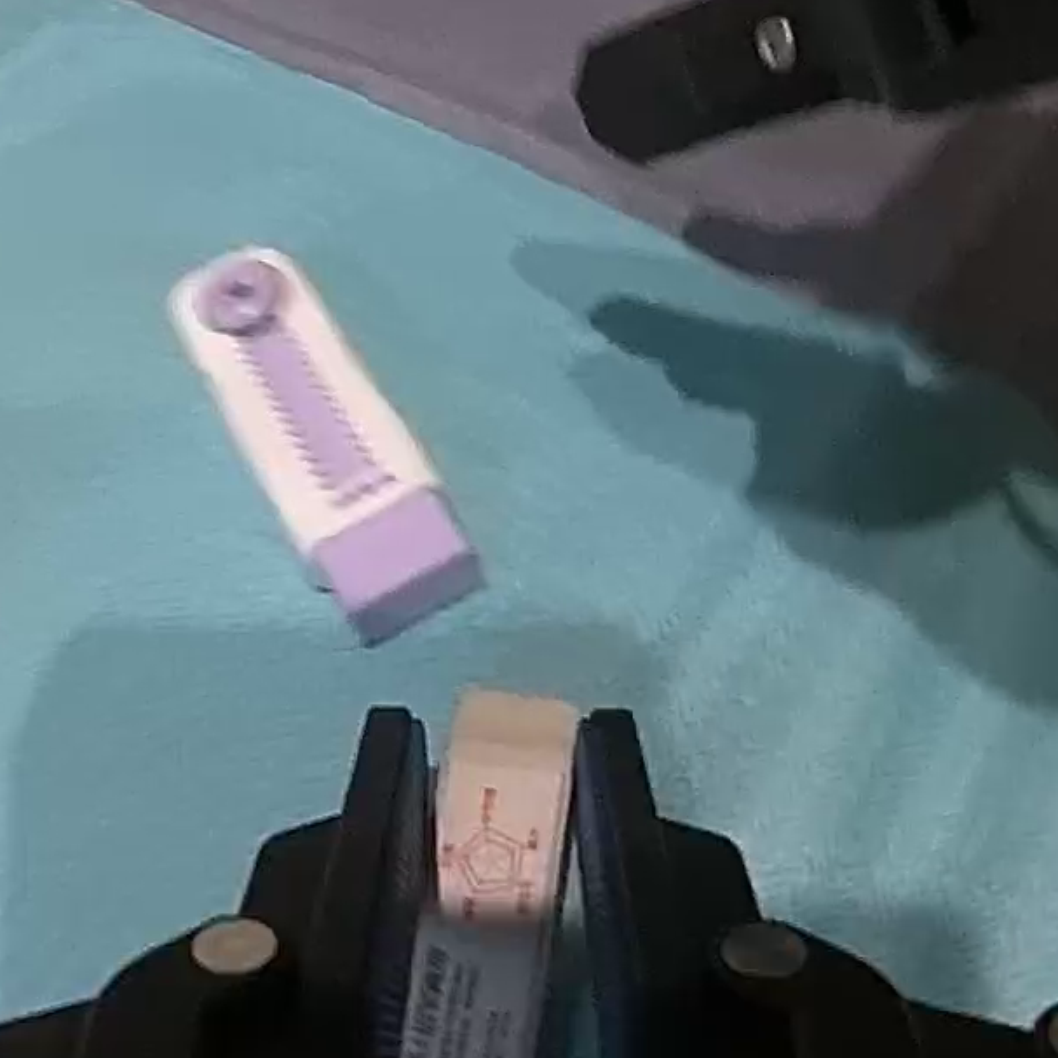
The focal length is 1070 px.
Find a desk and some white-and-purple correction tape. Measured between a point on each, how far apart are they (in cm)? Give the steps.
Desk: at (21, 560), depth ≈ 16.7 cm
White-and-purple correction tape: at (326, 447), depth ≈ 15.8 cm
Difference across the image ≈ 5.8 cm
Depth difference = 16.7 - 15.8 = 0.9 cm
Distance = sqrt(difference across the image^2 + depth difference^2) = sqrt(5.8^2 + 0.9^2) = 5.9 cm
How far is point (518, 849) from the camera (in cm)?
11.8
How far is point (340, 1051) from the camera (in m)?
0.07
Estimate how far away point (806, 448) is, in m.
0.17
